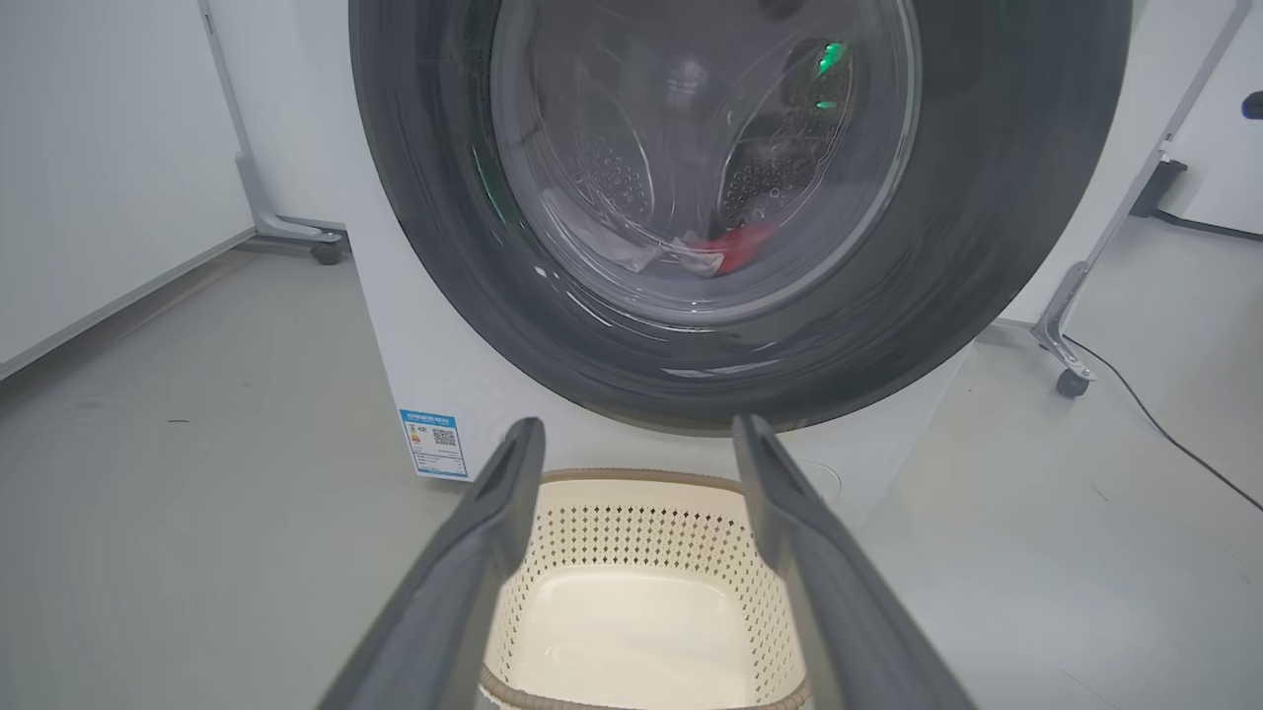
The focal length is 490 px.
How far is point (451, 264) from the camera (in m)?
0.319
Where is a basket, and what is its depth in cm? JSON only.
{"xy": [642, 532], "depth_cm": 47.3}
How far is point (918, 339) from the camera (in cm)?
31.5
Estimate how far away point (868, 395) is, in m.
0.333
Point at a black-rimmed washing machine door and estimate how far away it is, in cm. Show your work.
Location: (987, 247)
Edges: (395, 215), (1071, 215)
Size in the image = 1071 - 395 = 676 px
Real size ≈ 38.5 cm
Depth = focal length × real size / size in the image = 490 × 38.5 / 676 = 27.9 cm
